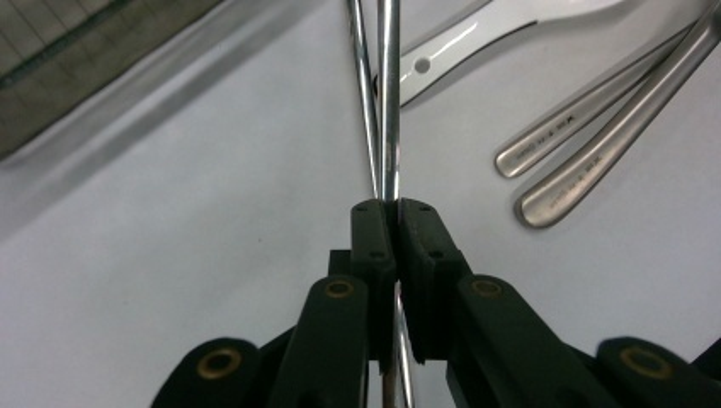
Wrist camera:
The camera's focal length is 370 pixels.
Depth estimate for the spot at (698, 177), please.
Around 15.7 cm.
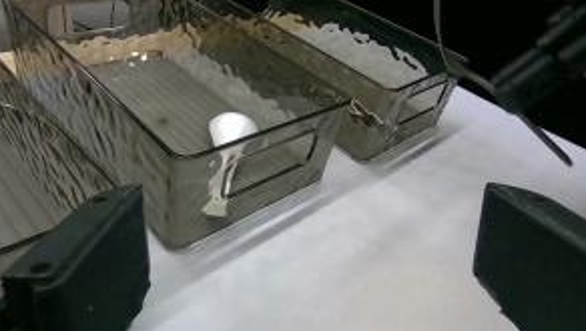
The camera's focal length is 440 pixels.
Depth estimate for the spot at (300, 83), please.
Around 34.9 cm.
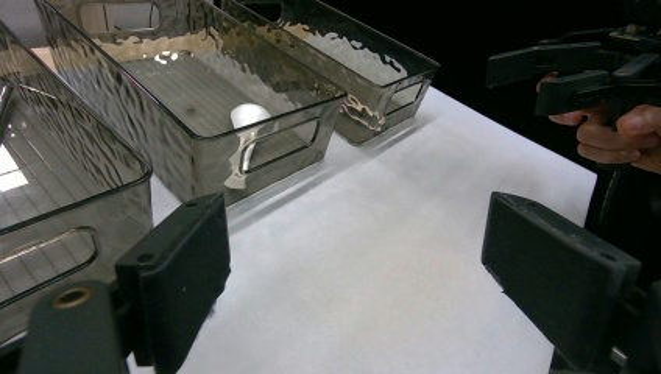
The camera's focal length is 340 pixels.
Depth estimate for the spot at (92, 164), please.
Around 23.3 cm.
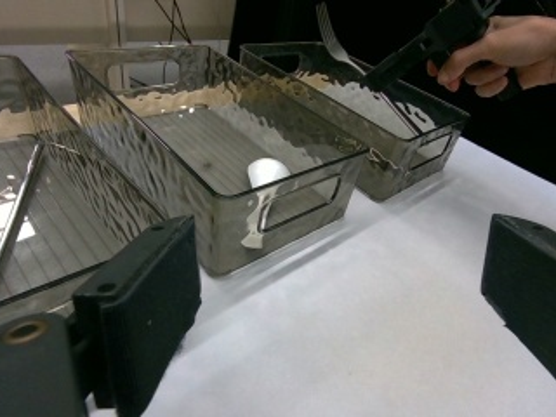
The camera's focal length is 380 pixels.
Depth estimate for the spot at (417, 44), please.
Around 34.6 cm.
